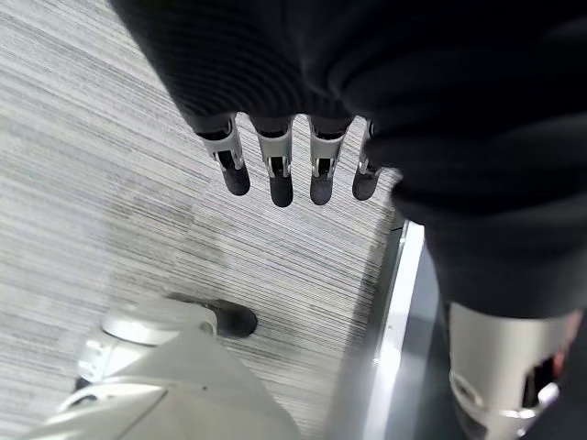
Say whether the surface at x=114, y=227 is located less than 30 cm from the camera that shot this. no
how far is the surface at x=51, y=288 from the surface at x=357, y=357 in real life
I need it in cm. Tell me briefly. The surface at x=357, y=357 and the surface at x=51, y=288 sit about 53.7 cm from each other.
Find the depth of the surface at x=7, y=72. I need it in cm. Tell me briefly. The estimated depth of the surface at x=7, y=72 from the camera is 42.3 cm.
